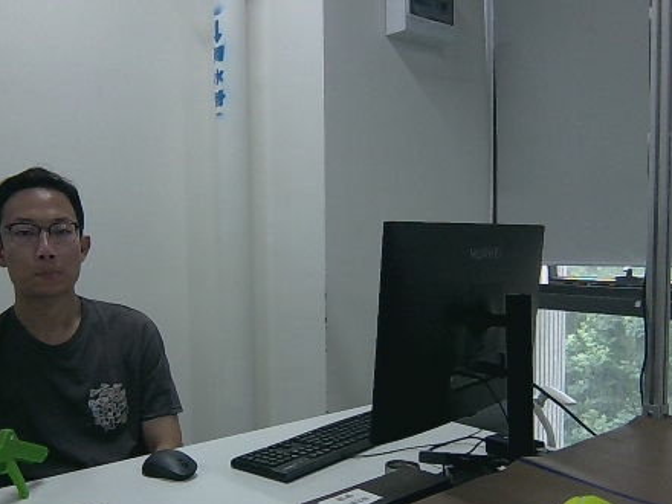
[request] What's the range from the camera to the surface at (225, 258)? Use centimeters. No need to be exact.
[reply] About 257 cm
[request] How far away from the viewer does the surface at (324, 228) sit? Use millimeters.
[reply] About 2365 mm
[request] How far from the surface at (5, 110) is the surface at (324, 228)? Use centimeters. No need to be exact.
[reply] About 112 cm
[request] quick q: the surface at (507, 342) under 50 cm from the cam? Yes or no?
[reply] No
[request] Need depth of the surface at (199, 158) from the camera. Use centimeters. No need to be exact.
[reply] About 273 cm
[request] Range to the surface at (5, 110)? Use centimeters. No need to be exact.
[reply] About 233 cm
